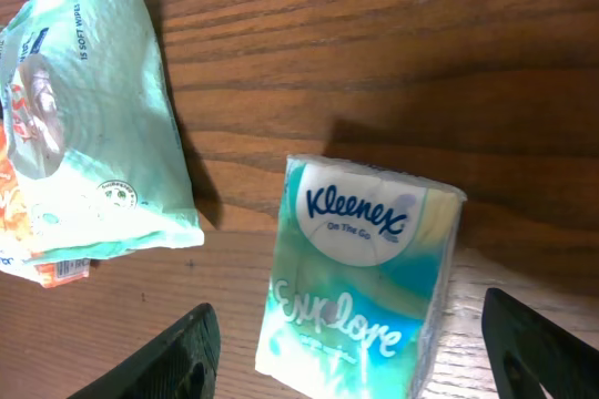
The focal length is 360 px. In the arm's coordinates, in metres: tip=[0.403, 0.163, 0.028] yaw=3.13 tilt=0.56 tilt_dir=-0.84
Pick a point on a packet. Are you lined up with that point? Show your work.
Packet: at (367, 231)
Spot straight below the gripper: (347, 322)
Gap right in the image: about 0.006 m
Gap up in the image: about 0.026 m
Image right, in the arm's axes = (cos(yaw), sin(yaw)) = (cos(3.13), sin(3.13)) = (-1.000, 0.012)
Image up, in the arm's axes = (-sin(yaw), cos(yaw)) = (-0.012, -1.000)
Move = gap right * image right + gap up * image up = 0.006 * (-1.000, 0.012) + 0.026 * (-0.012, -1.000) = (-0.006, -0.026) m
Target = tip + move = (0.403, 0.163) + (-0.006, -0.026) = (0.397, 0.137) m
Distance to move = sqrt((-0.006)^2 + (-0.026)^2) = 0.027 m
Lined up (within 0.02 m)? 0.027 >= 0.02, so no
